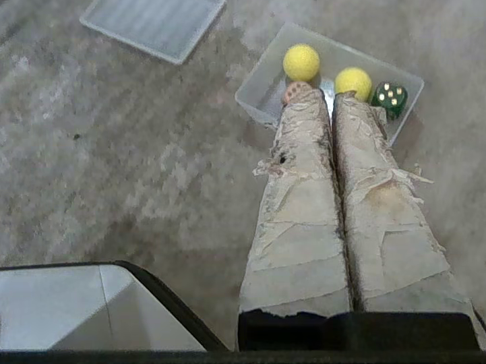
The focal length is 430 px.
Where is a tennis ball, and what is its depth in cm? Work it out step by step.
Position in the image: (300, 58)
Edges: (283, 62), (319, 62)
Apparent size = 319 - 283 = 36 px
Actual size ≈ 6.5 cm
Depth = focal length × actual size / apparent size = 430 × 6.5 / 36 = 77.6 cm
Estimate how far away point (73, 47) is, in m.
0.908
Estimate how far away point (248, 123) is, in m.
0.791
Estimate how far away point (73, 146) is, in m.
0.811
